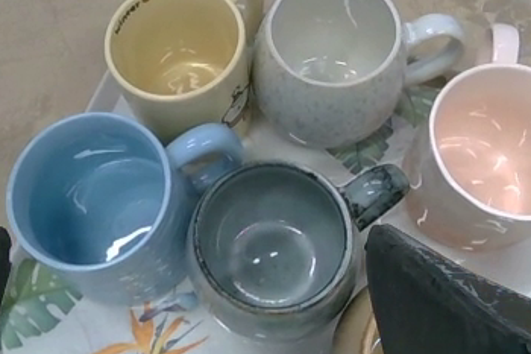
Prompt: Approaching the grey-blue cup near (273, 234) to sweep it over to the light blue cup near (100, 201): come at it from the right or left, in camera terms?
A) left
B) right
Response: B)

Prompt: Turning the camera which way, left or right, would succeed in moving the light blue cup near (100, 201) toward the centre of the frame?
A) right
B) left
Response: B)

Prompt: To put the yellow cup near (178, 37) at the image centre by turning the camera, should the camera turn left or right?
A) left
B) right
Response: A)

Prompt: After turning the image a quarter turn counterclockwise, would the yellow cup near (178, 37) sit above or below the grey-blue cup near (273, 234)?
A) above
B) below
Response: B)

Prompt: If y grows downward from the top of the photo, does the yellow cup near (178, 37) have a smaller y than the grey-blue cup near (273, 234)?
A) yes
B) no
Response: A)

